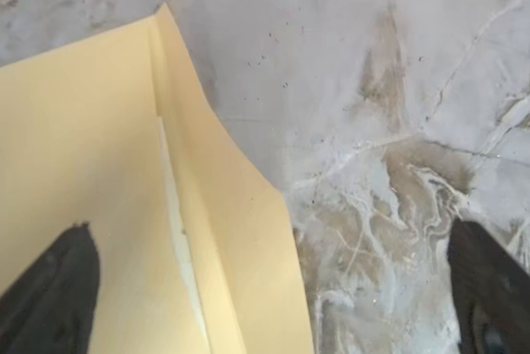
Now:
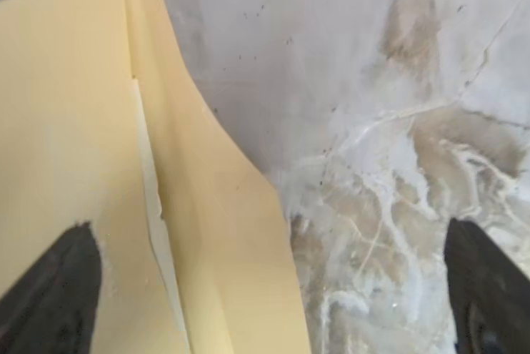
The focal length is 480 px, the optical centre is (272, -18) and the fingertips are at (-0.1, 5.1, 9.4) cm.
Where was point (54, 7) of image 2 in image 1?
[90, 56]
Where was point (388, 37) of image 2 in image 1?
[364, 82]
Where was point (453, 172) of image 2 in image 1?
[418, 190]
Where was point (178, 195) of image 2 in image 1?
[197, 213]
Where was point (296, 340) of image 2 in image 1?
[301, 334]
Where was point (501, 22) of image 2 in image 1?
[452, 69]
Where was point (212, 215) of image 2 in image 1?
[228, 228]
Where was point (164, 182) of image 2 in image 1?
[185, 202]
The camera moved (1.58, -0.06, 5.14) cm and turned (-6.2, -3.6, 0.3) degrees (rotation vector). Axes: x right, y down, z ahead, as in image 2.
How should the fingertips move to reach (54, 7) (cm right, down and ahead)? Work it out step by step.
Match in image 1: (90, 56)
Lens distortion: small
Without the rotation = (90, 56) rotated by (6.2, 3.6, -0.3) degrees = (126, 3)
Disparity in x = 126 - 54 = 72 px
Pixels from centre = 126 - 272 = -146 px
Depth = (focal length × move right - pixels from centre × move ahead) / disparity = (480 × 1.58 - (-146) × 5.14) / 72 = (758.4 - (-750.44)) / 72 = 1508.84 / 72 = 21.0 cm
Right of the camera = (x - centre x) × depth / focal length = (54 - 272) × 21.0 / 480 = -9.5 cm
Down from the camera = (y - centre y) × depth / focal length = (7 - (-18)) × 21.0 / 480 = 1.1 cm
From the fingertips = (right, down, depth) - fingertips = (-9.5, 1.1, 21.0) - (-0.1, 5.1, 9.4) = (-9.4, -4.0, 11.6) cm
Between the fingers? no
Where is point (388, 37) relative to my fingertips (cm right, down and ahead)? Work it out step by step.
Match in image 1: (364, 82)
Lens distortion: small
Without the rotation = (364, 82) rotated by (6.2, 3.6, -0.3) degrees = (394, 29)
Disparity in y = 29 - 37 = -8 px, too small to triangulate
Estimated depth ≈ 20.8 cm
Right of the camera ≈ 5.0 cm
Down from the camera ≈ 2.2 cm
From the fingertips = (right, down, depth) - fingertips = (5.0, 2.2, 20.8) - (-0.1, 5.1, 9.4) = (5.1, -2.9, 11.4) cm
Between the fingers? no
